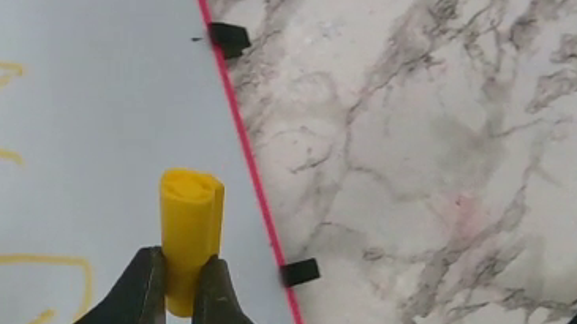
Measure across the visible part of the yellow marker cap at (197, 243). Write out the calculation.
Real size ≈ 1.2 cm
Edges: (162, 243), (218, 243)
Apparent size = 218 − 162 = 56 px
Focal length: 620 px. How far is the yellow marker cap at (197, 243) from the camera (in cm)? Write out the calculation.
Depth = focal length × real size ÷ apparent size = 620 × 1.2 ÷ 56 = 13.3 cm
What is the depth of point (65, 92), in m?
0.313
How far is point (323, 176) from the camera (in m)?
0.403
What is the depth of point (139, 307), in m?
0.108
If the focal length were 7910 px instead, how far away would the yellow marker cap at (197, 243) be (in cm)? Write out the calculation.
Depth = focal length × real size ÷ apparent size = 7910 × 1.2 ÷ 56 = 169.5 cm
